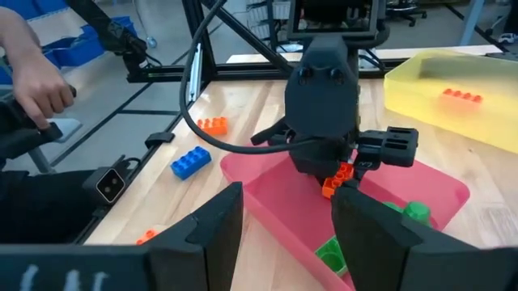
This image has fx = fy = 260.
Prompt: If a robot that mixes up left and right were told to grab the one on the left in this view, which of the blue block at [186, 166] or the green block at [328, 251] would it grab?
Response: the green block

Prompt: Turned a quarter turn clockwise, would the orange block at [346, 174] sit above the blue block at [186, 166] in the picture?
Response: no

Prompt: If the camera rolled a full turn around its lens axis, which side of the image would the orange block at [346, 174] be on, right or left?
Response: right

